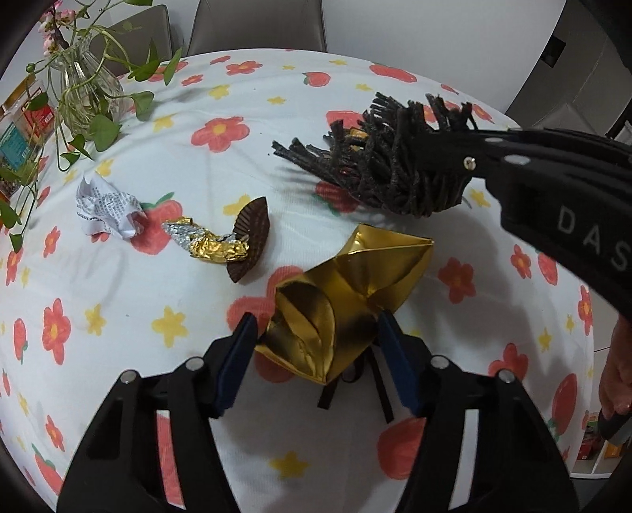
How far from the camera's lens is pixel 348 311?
9.8 cm

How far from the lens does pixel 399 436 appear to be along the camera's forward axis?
0.11 meters

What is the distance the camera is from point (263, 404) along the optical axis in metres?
0.12

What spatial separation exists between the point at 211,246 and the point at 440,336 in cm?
15.3

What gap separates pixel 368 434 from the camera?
0.369ft

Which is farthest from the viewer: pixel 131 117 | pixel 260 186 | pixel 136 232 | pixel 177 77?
pixel 177 77

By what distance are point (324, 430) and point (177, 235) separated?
14.5 cm

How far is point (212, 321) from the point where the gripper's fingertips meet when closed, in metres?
0.06

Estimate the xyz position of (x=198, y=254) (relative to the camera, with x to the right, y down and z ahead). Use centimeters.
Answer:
(-6.9, -0.1, 12.8)

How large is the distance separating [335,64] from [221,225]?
0.30 meters

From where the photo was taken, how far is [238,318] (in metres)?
0.13

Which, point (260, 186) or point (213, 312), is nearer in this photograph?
point (213, 312)

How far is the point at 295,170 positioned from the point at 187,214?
8.8 cm

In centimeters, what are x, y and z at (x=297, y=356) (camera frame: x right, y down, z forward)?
(-0.9, 4.3, 9.7)

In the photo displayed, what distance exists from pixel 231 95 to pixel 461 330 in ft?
1.04

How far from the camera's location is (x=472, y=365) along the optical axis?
0.13 meters

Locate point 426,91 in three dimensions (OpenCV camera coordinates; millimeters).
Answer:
(163, -246, 274)

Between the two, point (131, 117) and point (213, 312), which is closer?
point (213, 312)

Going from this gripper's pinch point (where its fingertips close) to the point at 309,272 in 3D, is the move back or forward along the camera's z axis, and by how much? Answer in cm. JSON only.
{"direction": "back", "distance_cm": 3.3}

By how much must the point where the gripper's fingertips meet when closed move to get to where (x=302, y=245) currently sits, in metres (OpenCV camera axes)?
(-0.010, -0.042, 0.025)

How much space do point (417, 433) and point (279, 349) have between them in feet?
0.35

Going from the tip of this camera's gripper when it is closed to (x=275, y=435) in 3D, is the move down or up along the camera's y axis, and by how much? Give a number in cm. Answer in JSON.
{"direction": "down", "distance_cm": 6.7}

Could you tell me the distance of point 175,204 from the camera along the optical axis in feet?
0.52

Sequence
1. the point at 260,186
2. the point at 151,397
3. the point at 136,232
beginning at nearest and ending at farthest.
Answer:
the point at 151,397 → the point at 136,232 → the point at 260,186

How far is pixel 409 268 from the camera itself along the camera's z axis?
0.348ft

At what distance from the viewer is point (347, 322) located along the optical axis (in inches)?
3.80

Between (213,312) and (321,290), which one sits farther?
(213,312)
